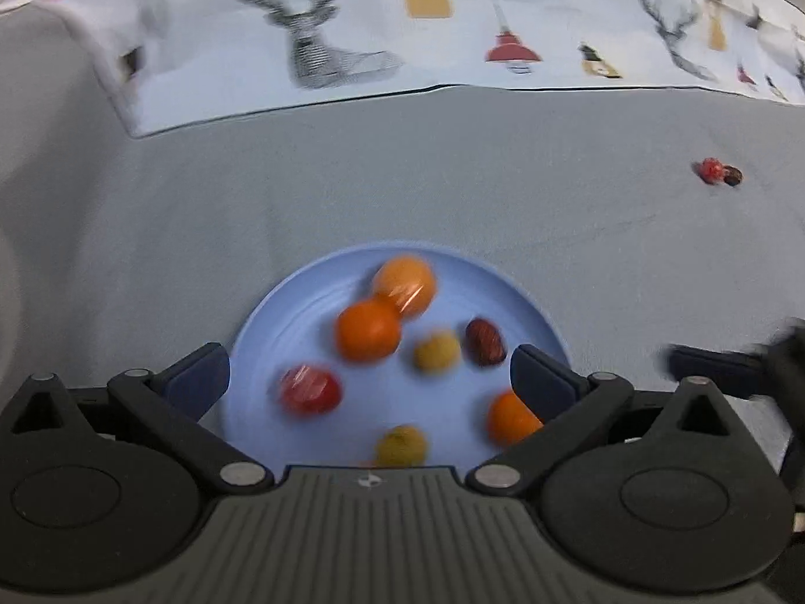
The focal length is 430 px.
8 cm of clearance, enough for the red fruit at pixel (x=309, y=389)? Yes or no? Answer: yes
